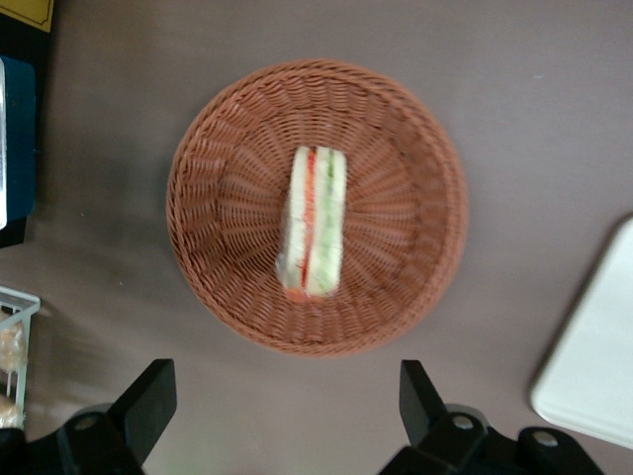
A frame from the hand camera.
Please tell me the depth of the basket near column 219, row 198 as seen from the camera. In cm, please.
Answer:
42.5
will need to grip the basket near column 219, row 198, how wide is it
In cm, please.
Answer:
29.5
Distance from camera: which is greater, the sandwich near column 314, row 223 or the tray near column 593, row 367?
Answer:
tray
Measure the basket near column 219, row 198 to the tray near column 593, row 367, straight line. In cm, please.
Answer:
46.7
